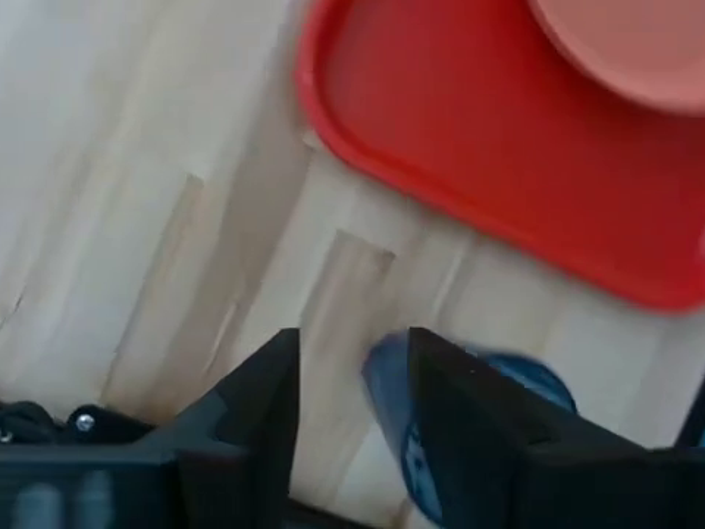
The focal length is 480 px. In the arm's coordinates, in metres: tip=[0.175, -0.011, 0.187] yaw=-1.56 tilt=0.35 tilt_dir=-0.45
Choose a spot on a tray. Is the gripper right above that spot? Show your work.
Tray: at (627, 190)
Spot straight below the gripper: (283, 285)
Gap right in the image ≈ 0.253 m
Gap up in the image ≈ 0.066 m
Image right, in the arm's axes = (cos(yaw), sin(yaw)) = (cos(-1.56), sin(-1.56)) = (0.011, -1.000)
Image up, in the arm's axes = (-sin(yaw), cos(yaw)) = (1.000, 0.011)
Move = gap right × image right + gap up × image up = 0.253 × (0.011, -1.000) + 0.066 × (1.000, 0.011) = (0.069, -0.252) m
Target = tip + move = (0.175, -0.011) + (0.069, -0.252) = (0.244, -0.263) m
Length of the move = √(0.069² + (-0.252)²) = 0.261 m
Lined up (within 0.02 m)? 0.261 ≥ 0.02, so no
